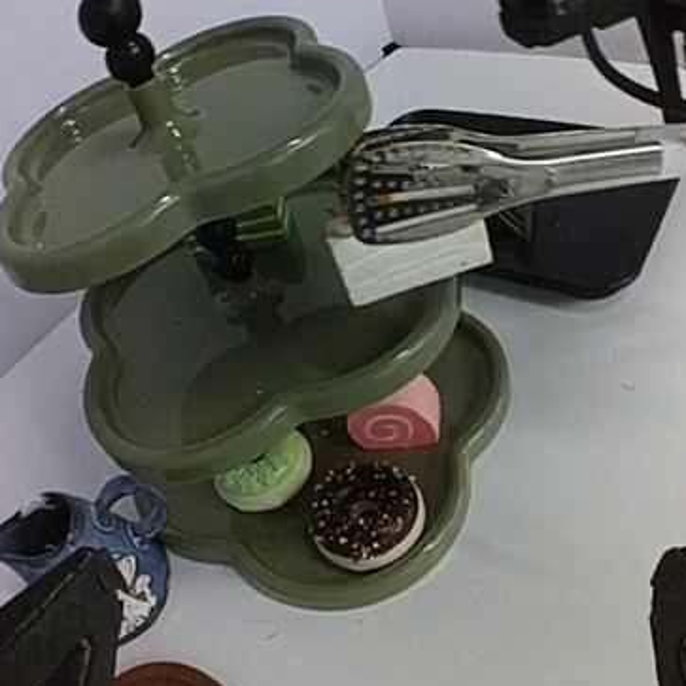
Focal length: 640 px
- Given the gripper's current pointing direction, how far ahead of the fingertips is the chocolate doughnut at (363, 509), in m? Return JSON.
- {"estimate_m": 0.195}
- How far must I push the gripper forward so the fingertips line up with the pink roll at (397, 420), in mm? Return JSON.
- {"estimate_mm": 255}
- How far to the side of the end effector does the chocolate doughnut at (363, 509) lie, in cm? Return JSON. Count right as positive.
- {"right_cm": -1.6}
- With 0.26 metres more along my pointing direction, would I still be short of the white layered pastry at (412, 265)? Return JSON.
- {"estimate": false}
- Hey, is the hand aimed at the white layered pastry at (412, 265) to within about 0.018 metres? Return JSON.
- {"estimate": false}
